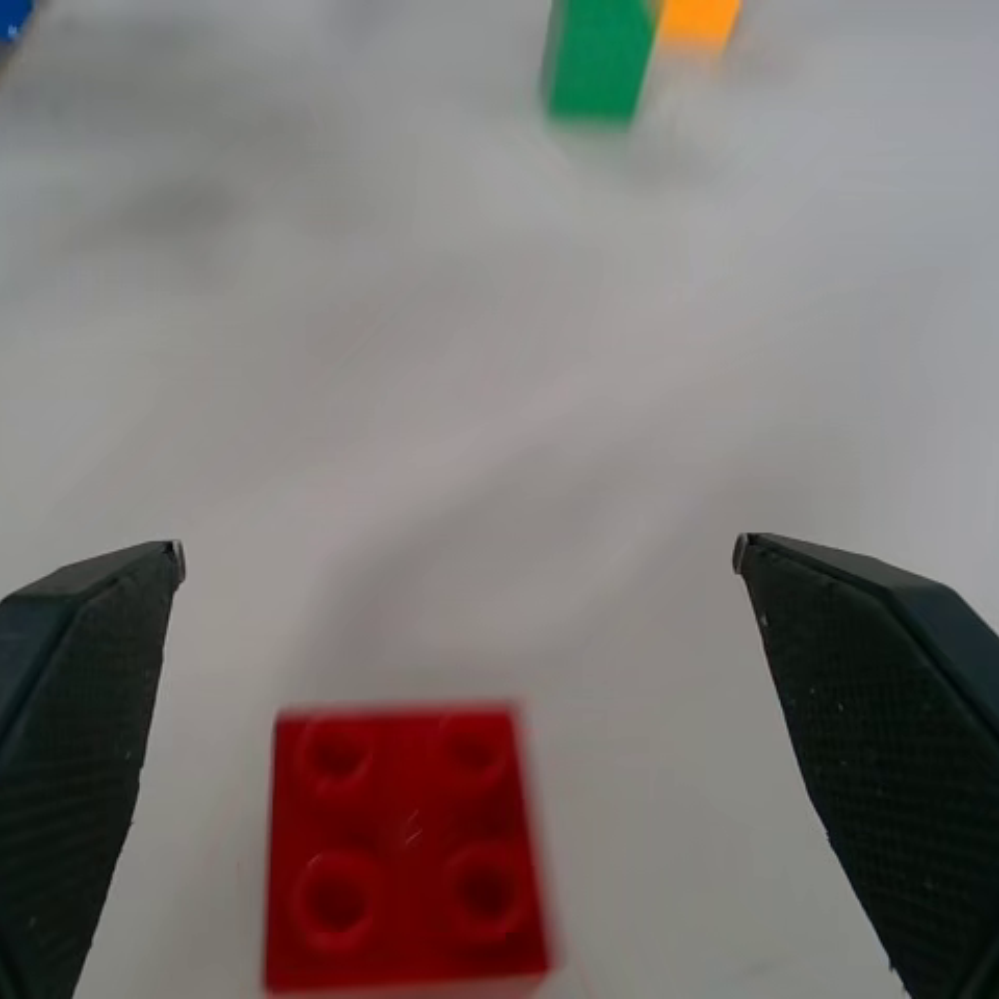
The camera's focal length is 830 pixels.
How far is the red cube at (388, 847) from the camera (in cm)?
10.5
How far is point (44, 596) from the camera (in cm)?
7.6
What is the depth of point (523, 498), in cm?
18.7
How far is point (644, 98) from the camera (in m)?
0.325
